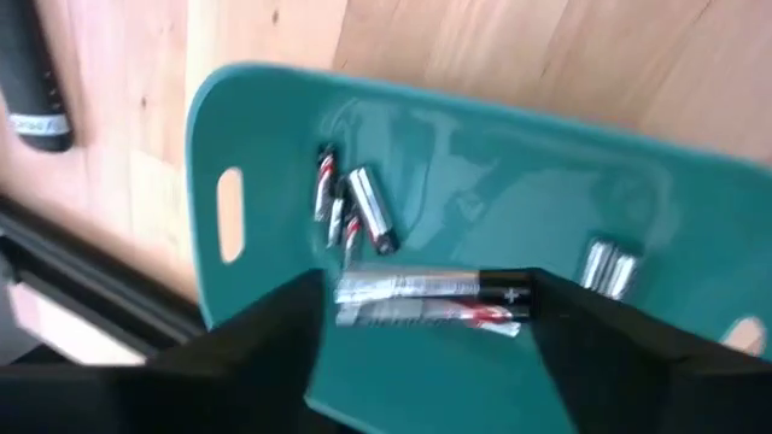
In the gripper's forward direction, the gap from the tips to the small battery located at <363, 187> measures 10.7 centimeters.
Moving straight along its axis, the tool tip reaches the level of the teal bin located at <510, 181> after 8.8 centimeters.
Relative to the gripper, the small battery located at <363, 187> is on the left.
